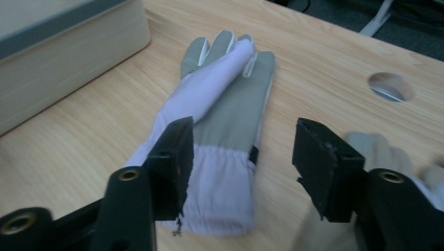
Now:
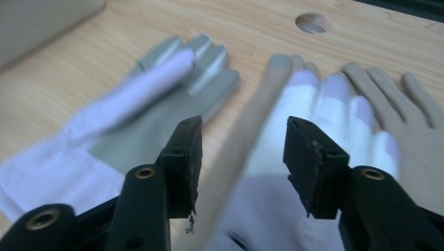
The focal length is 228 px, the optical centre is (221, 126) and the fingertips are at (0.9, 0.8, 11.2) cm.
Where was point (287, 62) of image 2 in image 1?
[369, 144]
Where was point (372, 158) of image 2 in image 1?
out of view
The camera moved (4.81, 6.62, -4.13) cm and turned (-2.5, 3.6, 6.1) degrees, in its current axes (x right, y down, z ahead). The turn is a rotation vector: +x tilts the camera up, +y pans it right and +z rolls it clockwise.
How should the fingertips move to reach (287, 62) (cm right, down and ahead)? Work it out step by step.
Same point in image 1: (369, 144)
Lens distortion: small
Corrected for the turn = (369, 144) rotated by (2.5, -3.6, -6.1) degrees = (350, 119)
Disparity in x = 350 - 287 = 63 px
Pixels from centre = 350 - 221 = 129 px
Depth = (focal length * move right - pixels from centre * move ahead) / disparity = (228 * 4.81 - 129 * (-4.13)) / 63 = (1096.68 - (-532.77)) / 63 = 1629.45 / 63 = 25.9 cm
Right of the camera = (x - centre x) * depth / focal length = (287 - 221) * 25.9 / 228 = 7.5 cm
Down from the camera = (y - centre y) * depth / focal length = (62 - 126) * 25.9 / 228 = -7.3 cm
From the fingertips = (right, down, depth) - fingertips = (7.5, -7.3, 25.9) - (0.9, 0.8, 11.2) = (6.6, -8.1, 14.7) cm
Is that point where the fingertips would close? no
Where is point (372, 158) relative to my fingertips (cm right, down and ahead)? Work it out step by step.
Same point in image 1: out of view, so can't triangulate
Depth by eye ≈ 17.3 cm
Right of the camera ≈ 11.6 cm
Down from the camera ≈ 2.5 cm
From the fingertips = (right, down, depth) - fingertips = (11.6, 2.5, 17.3) - (0.9, 0.8, 11.2) = (10.7, 1.7, 6.1) cm
Is that point where the fingertips would close? no
